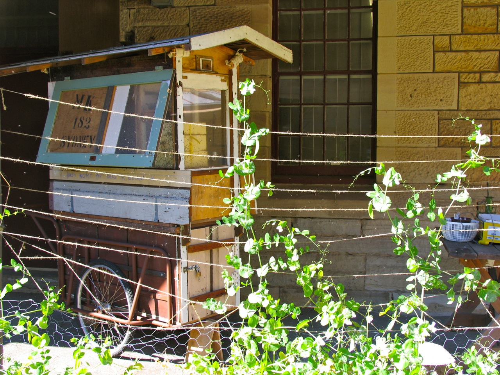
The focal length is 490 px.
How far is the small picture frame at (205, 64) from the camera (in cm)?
385.2
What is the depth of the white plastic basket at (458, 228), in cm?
380.5
